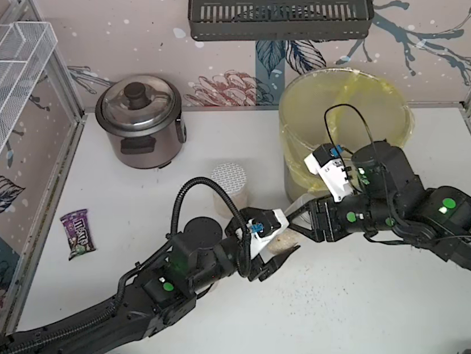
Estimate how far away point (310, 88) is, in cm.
92.2
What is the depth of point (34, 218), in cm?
106.0
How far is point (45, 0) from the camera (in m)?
1.015
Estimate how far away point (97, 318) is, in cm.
51.5
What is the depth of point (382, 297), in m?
0.882
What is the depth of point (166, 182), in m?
1.081
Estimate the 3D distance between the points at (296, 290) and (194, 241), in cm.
39.2
